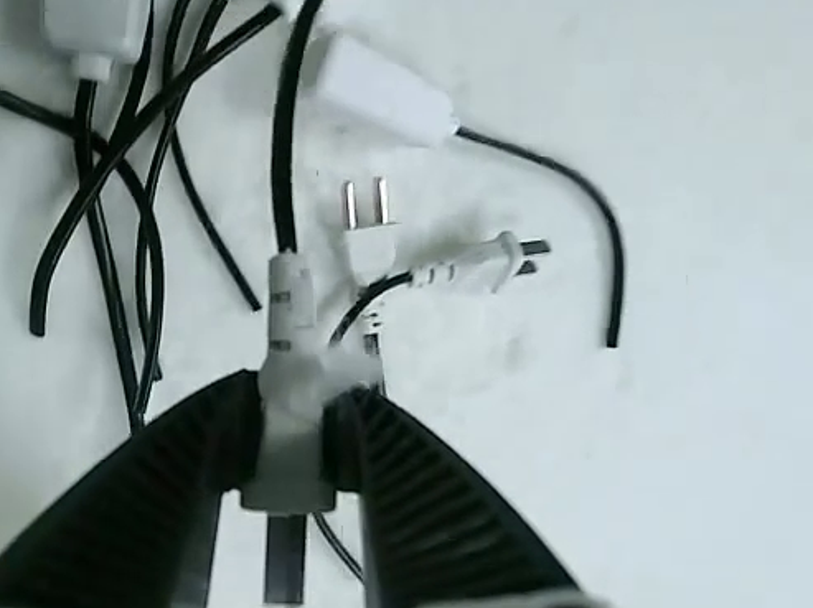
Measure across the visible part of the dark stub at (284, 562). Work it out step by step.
Physical size ≈ 1.6 cm
Endpoints: (283, 605), (287, 516)
Size in the image = √((287 - 283)² + (605 - 516)²) = 89 px
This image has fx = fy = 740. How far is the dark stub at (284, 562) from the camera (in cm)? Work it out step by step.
Distance = focal length · physical size / size in the image = 740 · 1.6 / 89 = 13.3 cm
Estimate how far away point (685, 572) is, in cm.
30.6
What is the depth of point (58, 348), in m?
0.235
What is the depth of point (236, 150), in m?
0.250
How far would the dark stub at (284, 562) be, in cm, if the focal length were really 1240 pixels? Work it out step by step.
Distance = focal length · physical size / size in the image = 1240 · 1.6 / 89 = 22.3 cm
